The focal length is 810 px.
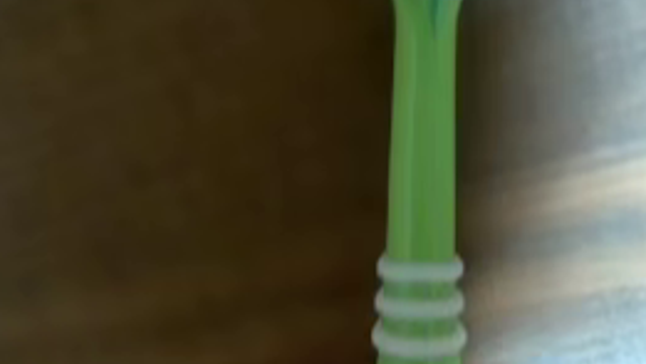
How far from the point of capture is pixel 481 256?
0.086 m

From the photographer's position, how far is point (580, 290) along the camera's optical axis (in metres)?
0.086

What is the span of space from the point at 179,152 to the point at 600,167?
0.044m

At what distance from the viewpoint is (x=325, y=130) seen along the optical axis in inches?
3.28

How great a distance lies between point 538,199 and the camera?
0.274ft

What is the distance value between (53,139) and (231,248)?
0.021 metres

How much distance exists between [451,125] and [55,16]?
40 mm

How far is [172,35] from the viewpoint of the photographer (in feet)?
0.269

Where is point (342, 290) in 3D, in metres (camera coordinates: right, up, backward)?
(0.002, -0.012, -0.088)

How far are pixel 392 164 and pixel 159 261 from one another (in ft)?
0.090

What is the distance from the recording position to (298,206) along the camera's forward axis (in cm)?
8.6

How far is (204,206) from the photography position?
0.087 meters

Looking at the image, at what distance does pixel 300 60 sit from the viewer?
8.2 cm

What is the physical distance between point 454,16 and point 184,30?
0.026 metres

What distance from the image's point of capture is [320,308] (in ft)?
0.291

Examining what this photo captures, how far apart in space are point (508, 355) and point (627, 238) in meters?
0.019

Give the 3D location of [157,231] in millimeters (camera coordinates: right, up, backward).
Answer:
(-17, -5, -88)

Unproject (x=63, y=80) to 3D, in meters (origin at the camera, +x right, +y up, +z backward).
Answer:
(-0.025, 0.010, -0.084)
